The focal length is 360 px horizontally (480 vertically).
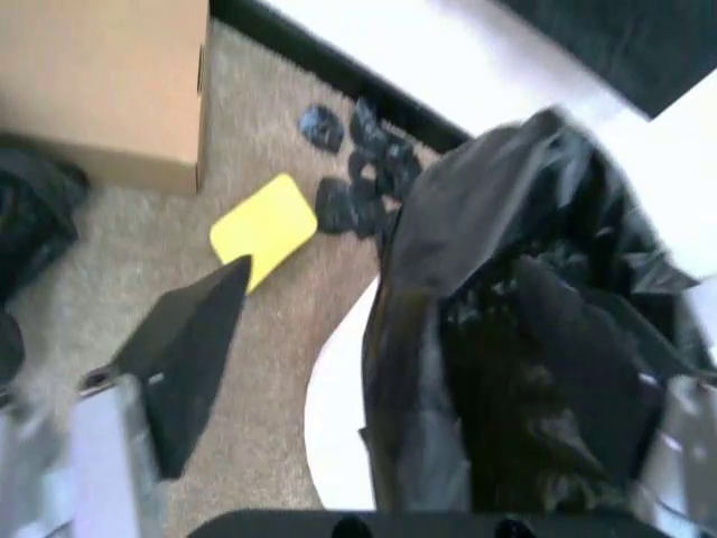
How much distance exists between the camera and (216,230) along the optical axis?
40.1 cm

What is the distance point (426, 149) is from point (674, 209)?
1.217 ft

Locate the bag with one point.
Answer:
(504, 291)

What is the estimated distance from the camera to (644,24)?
35.2 cm

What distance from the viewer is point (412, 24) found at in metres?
0.429

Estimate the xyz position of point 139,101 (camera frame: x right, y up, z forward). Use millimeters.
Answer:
(-213, 125, 357)

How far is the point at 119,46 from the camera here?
364mm

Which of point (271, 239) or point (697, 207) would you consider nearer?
point (271, 239)

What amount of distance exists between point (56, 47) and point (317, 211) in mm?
285

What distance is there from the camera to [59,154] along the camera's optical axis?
0.329m

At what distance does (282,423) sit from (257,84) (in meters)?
0.328

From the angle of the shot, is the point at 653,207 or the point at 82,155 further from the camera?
the point at 653,207

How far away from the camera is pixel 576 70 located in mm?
424

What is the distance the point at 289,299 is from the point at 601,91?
1.374 ft

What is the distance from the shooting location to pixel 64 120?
0.324m

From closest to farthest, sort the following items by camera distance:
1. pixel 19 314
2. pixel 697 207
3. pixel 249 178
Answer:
pixel 19 314 → pixel 249 178 → pixel 697 207

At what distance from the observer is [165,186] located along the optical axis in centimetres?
39.1

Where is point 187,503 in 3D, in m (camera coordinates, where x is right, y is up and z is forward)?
(-0.158, -0.165, 0.341)
